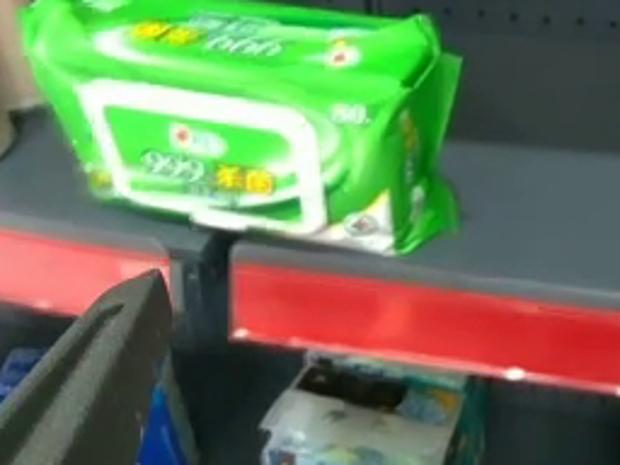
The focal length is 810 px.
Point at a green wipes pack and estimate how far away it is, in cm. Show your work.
Location: (240, 110)
Opposite edges: (40, 88), (441, 140)
Apparent size = √((441 − 40)² + (140 − 88)²) = 404 px
Real size ≈ 19.1 cm
Depth = focal length × real size / apparent size = 810 × 19.1 / 404 = 38.3 cm
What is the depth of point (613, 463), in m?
0.803
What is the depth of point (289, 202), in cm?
38.0
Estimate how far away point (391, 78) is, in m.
0.330
